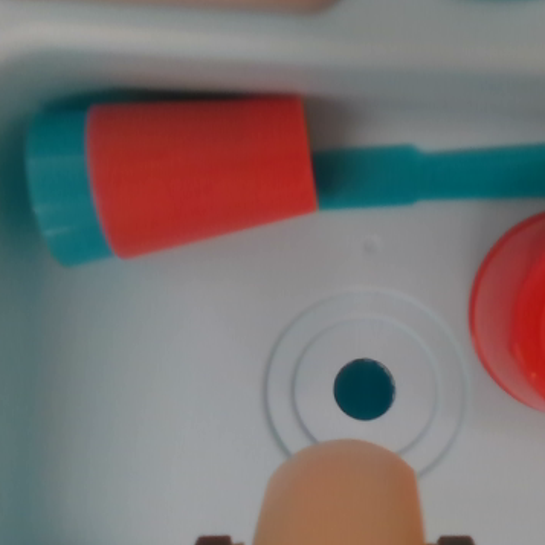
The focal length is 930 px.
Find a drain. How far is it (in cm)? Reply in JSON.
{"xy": [365, 388], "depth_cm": 27.2}
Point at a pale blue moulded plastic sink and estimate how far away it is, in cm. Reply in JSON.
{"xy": [72, 472], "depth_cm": 27.2}
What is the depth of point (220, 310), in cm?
27.0
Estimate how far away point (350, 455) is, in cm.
16.8
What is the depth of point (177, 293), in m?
0.270
